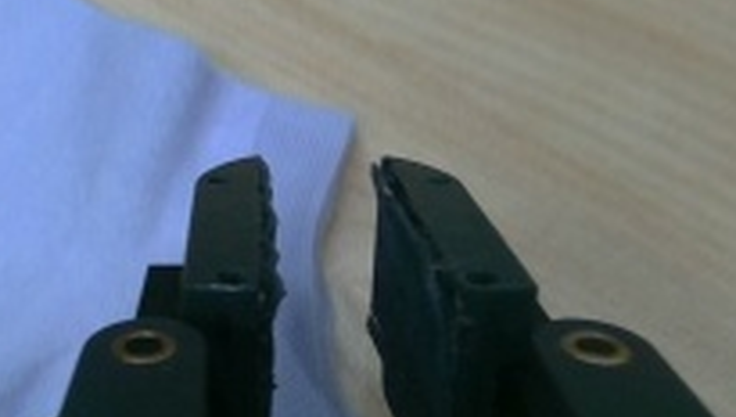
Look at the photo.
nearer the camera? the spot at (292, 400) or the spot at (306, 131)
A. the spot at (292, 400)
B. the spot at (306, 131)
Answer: A.
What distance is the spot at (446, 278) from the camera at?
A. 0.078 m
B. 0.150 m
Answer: A.
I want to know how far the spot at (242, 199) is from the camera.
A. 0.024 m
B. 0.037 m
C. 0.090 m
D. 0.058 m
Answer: C.
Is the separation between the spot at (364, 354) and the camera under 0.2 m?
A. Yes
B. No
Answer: A.
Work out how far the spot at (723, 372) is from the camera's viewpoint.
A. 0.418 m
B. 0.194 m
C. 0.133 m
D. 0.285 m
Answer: C.
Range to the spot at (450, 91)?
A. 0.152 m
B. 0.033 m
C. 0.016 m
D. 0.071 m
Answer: A.
